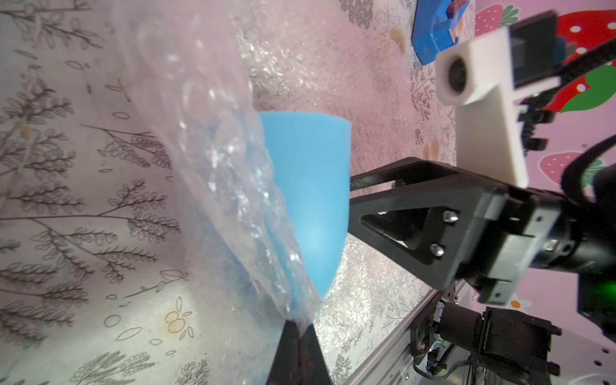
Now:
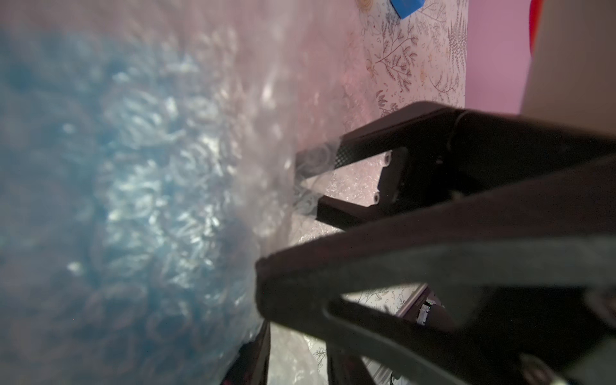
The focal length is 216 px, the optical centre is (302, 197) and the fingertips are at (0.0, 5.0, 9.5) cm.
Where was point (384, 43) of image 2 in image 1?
[411, 84]
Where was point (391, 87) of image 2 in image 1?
[416, 116]
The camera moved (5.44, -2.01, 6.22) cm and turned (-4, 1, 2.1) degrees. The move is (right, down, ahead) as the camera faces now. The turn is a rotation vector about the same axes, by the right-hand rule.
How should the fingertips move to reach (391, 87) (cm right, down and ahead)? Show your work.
Same point in image 1: (416, 116)
Lens distortion: small
With the camera's turn undone = (416, 116) rotated by (4, -1, -2.1) degrees = (411, 95)
Shift in x = 411 − 391 = 20 px
Pixels from centre = 411 − 302 = 109 px
Depth = (focal length × move right − pixels from centre × move ahead) / shift = (216 × 5.44 − 109 × 6.22) / 20 = (1175.04 − 677.98) / 20 = 497.06 / 20 = 24.9 cm
Right of the camera ≈ 10.4 cm
Down from the camera ≈ -12.0 cm
From the fingertips = (right, down, depth) − fingertips = (10.4, -12.0, 24.9) − (0.0, 5.0, 9.5) = (10.4, -17.0, 15.4) cm
Is that point where the fingertips would close? no
